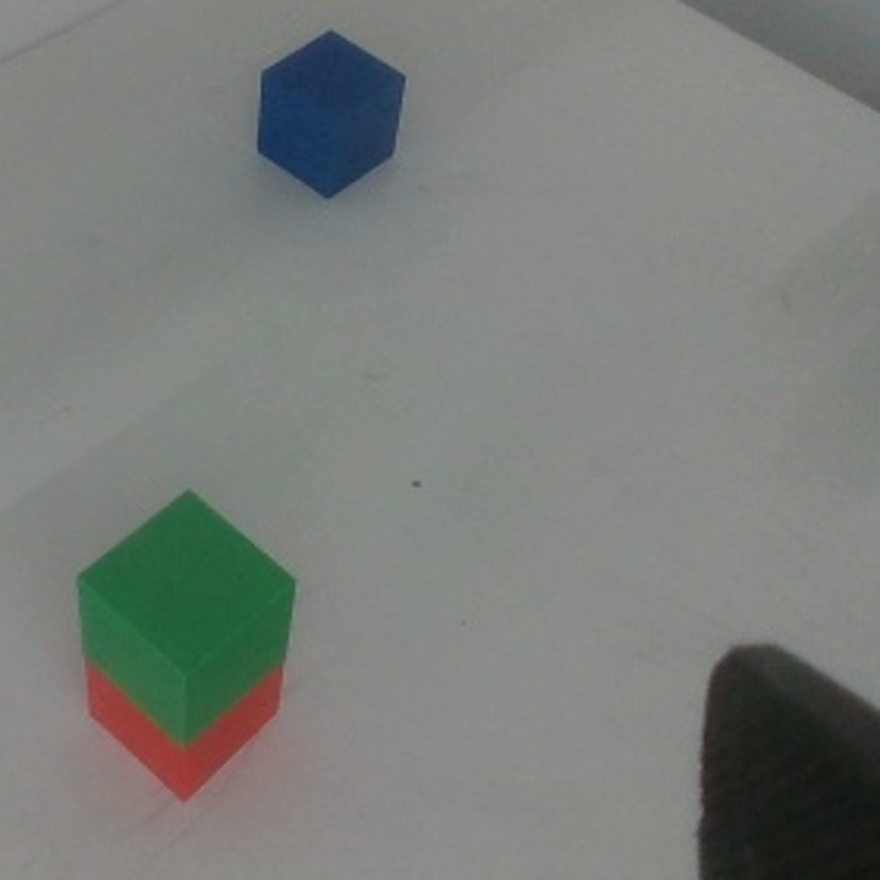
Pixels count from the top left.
Looking at the image, the green block at pixel (187, 598) is positioned relative to the blue cube at pixel (334, 86) in this vertical direction: down.
Left/right direction to push the green block at pixel (187, 598) to the blue cube at pixel (334, 86): right.
the blue cube at pixel (334, 86) is the destination; in depth from the camera, the green block at pixel (187, 598) goes farther
